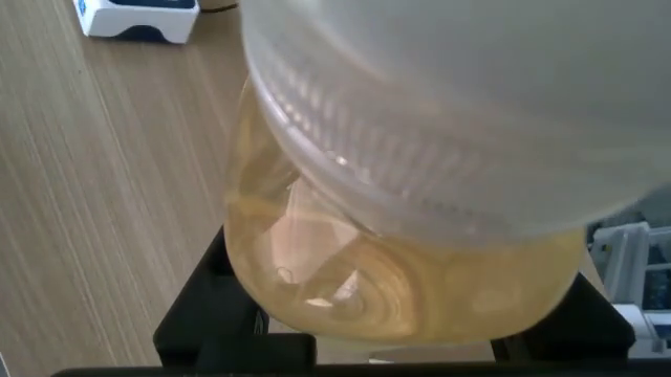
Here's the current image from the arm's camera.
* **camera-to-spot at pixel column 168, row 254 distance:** 36.9 centimetres
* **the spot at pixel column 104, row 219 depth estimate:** 33.9 centimetres
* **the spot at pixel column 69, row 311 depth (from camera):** 30.5 centimetres
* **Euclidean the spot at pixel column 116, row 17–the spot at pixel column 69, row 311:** 29.4 centimetres
